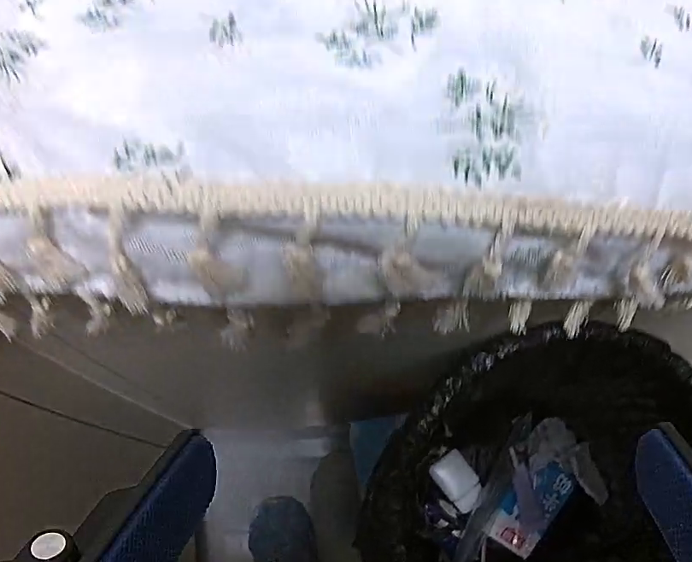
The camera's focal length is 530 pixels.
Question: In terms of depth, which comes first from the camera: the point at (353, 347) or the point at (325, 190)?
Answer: The point at (325, 190) sits closer.

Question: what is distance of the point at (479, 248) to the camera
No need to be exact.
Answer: Somewhere near 7 inches.

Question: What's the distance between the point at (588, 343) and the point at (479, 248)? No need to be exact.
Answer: It's about 9 inches.

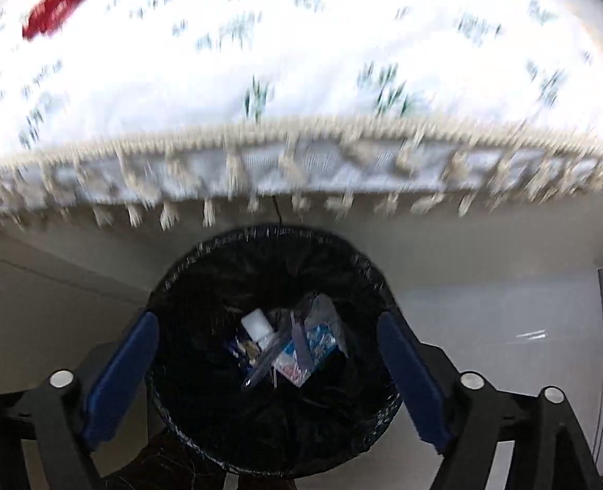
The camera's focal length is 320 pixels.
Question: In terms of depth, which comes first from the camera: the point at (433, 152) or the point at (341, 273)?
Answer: The point at (433, 152) sits closer.

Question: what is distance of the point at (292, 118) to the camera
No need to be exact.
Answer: Somewhere near 5 inches.

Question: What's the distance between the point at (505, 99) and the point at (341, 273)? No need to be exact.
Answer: It's about 10 inches.

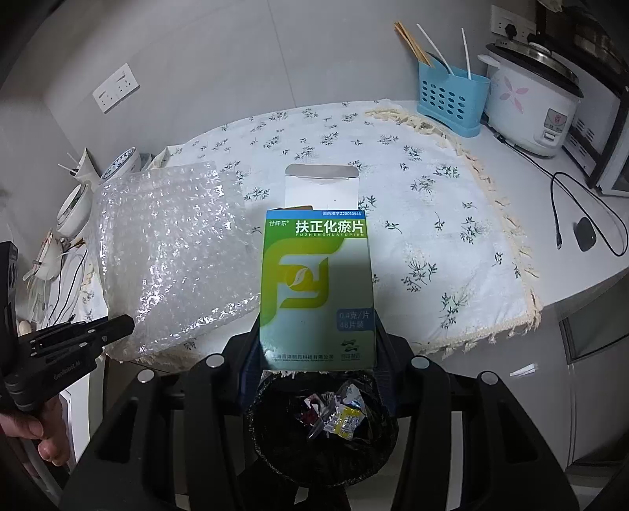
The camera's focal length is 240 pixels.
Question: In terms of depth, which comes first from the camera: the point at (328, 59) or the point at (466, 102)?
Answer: The point at (466, 102) sits closer.

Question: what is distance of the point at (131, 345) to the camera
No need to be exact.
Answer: Somewhere near 6 inches.

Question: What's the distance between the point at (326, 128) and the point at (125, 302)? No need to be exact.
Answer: It's about 19 inches.

